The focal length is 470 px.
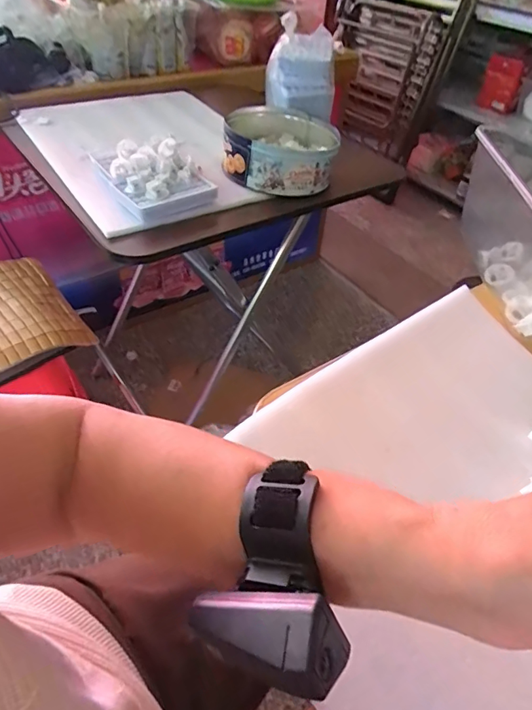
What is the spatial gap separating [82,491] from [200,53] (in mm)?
1391

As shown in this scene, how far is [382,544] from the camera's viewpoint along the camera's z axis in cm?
20.2

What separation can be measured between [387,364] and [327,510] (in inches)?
9.56

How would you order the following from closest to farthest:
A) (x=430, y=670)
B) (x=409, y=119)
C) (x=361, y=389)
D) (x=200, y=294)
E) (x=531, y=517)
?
(x=531, y=517) < (x=430, y=670) < (x=361, y=389) < (x=200, y=294) < (x=409, y=119)

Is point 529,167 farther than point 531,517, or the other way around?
point 529,167

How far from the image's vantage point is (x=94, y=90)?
0.987 meters

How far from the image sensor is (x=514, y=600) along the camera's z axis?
178 millimetres

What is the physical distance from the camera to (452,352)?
0.469m

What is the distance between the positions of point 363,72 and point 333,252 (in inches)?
33.36

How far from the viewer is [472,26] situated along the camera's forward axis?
2092mm

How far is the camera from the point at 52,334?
828 millimetres

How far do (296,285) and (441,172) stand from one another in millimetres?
1264

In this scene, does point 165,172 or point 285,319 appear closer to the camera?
point 165,172

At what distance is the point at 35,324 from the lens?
83.9cm

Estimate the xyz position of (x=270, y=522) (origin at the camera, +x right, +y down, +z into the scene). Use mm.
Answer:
(2, 77, 217)

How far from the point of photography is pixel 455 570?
0.609ft

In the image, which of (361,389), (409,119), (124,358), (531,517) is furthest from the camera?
(409,119)

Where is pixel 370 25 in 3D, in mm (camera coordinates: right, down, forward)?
(480, -1513, 2153)

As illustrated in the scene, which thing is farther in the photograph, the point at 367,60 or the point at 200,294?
the point at 367,60

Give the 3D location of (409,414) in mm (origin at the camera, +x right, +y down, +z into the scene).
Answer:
(134, 55, 437)

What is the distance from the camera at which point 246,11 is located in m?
1.239

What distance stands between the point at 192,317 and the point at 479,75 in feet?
6.141

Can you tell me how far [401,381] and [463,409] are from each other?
0.071 metres
